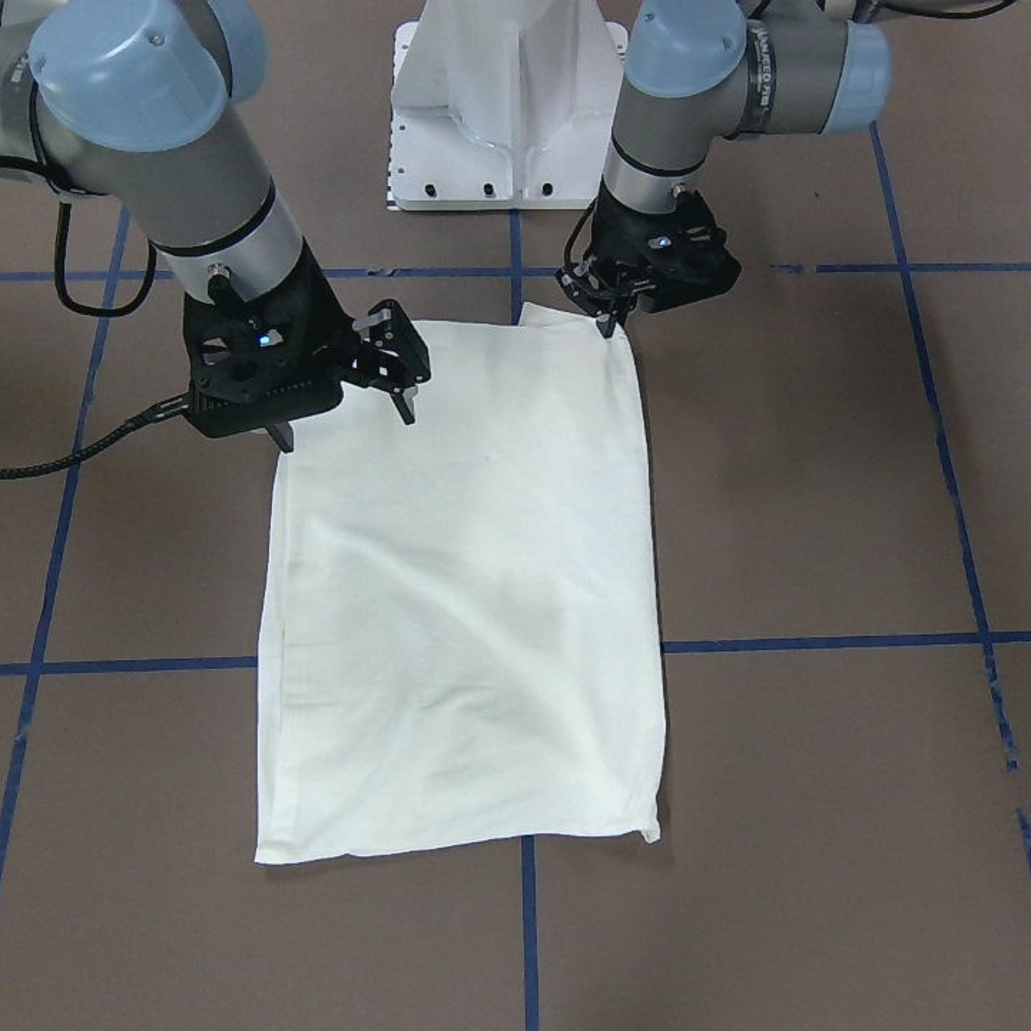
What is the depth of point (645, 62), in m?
0.668
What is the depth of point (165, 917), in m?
0.739
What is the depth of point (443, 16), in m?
0.946
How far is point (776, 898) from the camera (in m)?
0.759
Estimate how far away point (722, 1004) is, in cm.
72.9
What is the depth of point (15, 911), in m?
0.732
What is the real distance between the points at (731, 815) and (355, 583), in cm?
36.7
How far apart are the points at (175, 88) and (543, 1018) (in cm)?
64.1
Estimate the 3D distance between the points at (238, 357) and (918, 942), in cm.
64.1
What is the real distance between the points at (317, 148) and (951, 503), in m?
0.750
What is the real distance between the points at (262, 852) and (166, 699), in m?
0.156
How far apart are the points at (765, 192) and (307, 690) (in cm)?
69.5
